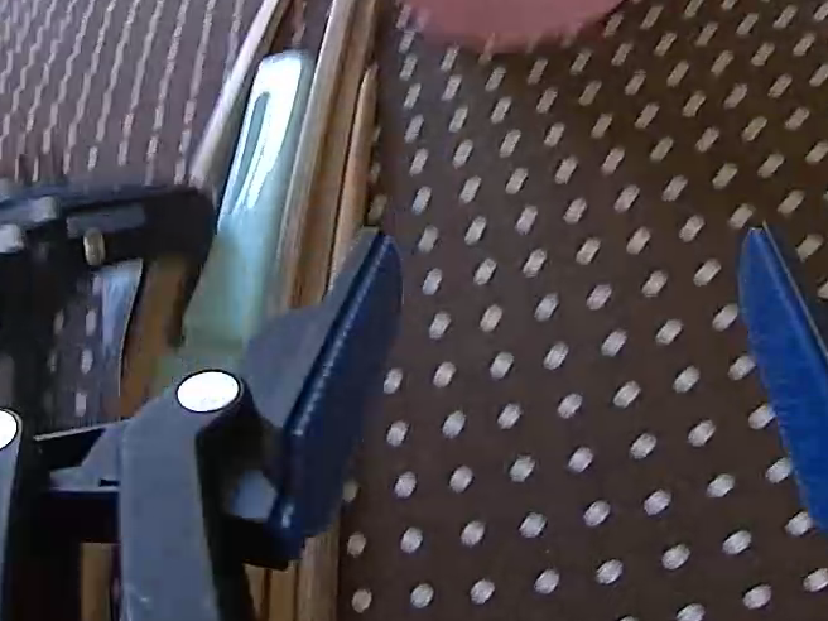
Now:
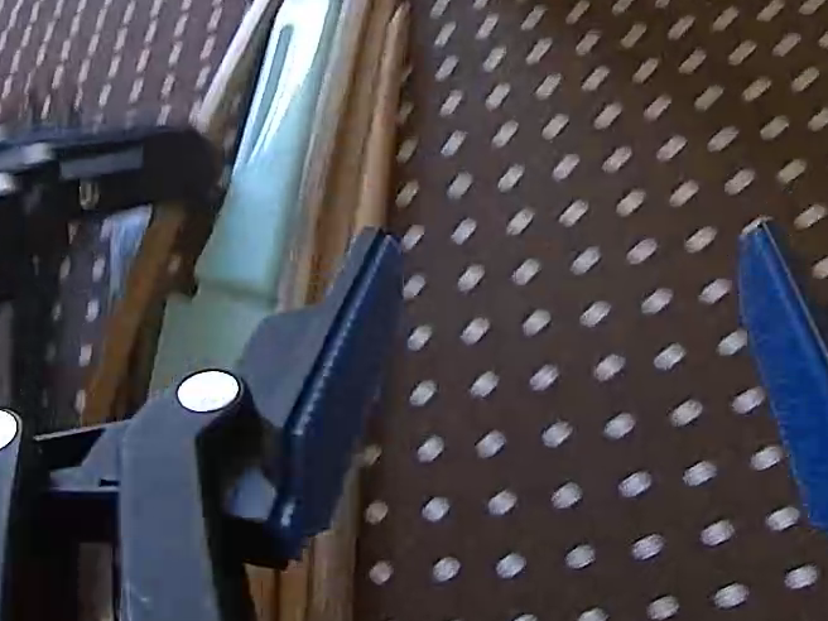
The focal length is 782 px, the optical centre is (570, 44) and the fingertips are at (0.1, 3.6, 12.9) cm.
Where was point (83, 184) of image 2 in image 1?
[87, 240]
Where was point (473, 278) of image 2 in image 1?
[441, 325]
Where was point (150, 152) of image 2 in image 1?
[150, 207]
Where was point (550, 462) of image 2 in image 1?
[517, 495]
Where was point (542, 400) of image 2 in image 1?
[508, 438]
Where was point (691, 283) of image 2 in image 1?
[646, 325]
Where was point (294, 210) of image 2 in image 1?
[274, 264]
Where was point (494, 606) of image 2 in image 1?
out of view
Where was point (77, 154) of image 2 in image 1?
[80, 210]
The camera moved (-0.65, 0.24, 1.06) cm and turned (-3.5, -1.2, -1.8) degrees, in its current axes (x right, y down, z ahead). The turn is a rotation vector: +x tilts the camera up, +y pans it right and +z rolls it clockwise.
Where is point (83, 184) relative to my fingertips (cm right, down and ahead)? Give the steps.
Same point in image 1: (87, 240)
Lens distortion: too large to triangulate
Depth by eye ≈ 13.4 cm
Right of the camera ≈ -9.8 cm
Down from the camera ≈ 2.9 cm
From the fingertips = (right, down, depth) - fingertips = (-9.8, 2.9, 13.4) - (0.1, 3.6, 12.9) = (-9.9, -0.7, 0.5) cm
Between the fingers? no
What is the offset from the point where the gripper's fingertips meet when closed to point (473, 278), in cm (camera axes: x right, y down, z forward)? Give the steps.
Same point in image 1: (441, 325)
Lens distortion: too large to triangulate
Depth by eye ≈ 16.0 cm
Right of the camera ≈ -2.1 cm
Down from the camera ≈ 5.0 cm
From the fingertips = (right, down, depth) - fingertips = (-2.1, 5.0, 16.0) - (0.1, 3.6, 12.9) = (-2.2, 1.4, 3.1) cm
Between the fingers? no
